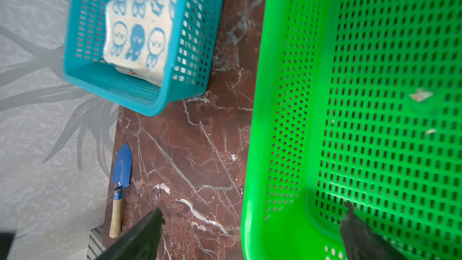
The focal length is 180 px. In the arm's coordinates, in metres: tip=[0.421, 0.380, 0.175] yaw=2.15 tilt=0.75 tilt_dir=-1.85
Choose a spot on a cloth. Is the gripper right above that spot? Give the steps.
Cloth: at (139, 19)
Going straight down, the gripper lands at: (309, 167)
Error right in the image ≈ -0.286 m
Error up in the image ≈ 0.237 m
Image right, in the arm's axes = (cos(yaw), sin(yaw)) = (cos(2.15), sin(2.15)) = (-0.547, 0.837)
Image up, in the arm's axes = (-sin(yaw), cos(yaw)) = (-0.837, -0.547)
Move = error right · image right + error up · image up = -0.286 · (-0.547, 0.837) + 0.237 · (-0.837, -0.547) = (-0.042, -0.369) m
Goal = tip + move = (0.421, 0.380) + (-0.042, -0.369) = (0.379, 0.011) m
Length of the move = √((-0.042)² + (-0.369)²) = 0.371 m
Lined up (within 0.02 m)? 0.371 ≥ 0.02, so no
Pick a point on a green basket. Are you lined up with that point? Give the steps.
Green basket: at (381, 28)
Going straight down, the gripper lands at: (309, 167)
Error right in the image ≈ 0.080 m
Error up in the image ≈ 0.145 m
Image right, in the arm's axes = (cos(yaw), sin(yaw)) = (cos(2.15), sin(2.15)) = (-0.547, 0.837)
Image up, in the arm's axes = (-sin(yaw), cos(yaw)) = (-0.837, -0.547)
Move = error right · image right + error up · image up = 0.080 · (-0.547, 0.837) + 0.145 · (-0.837, -0.547) = (-0.165, -0.012) m
Goal = tip + move = (0.421, 0.380) + (-0.165, -0.012) = (0.256, 0.368) m
Length of the move = √((-0.165)² + (-0.012)²) = 0.165 m
Lined up (within 0.02 m)? 0.165 ≥ 0.02, so no
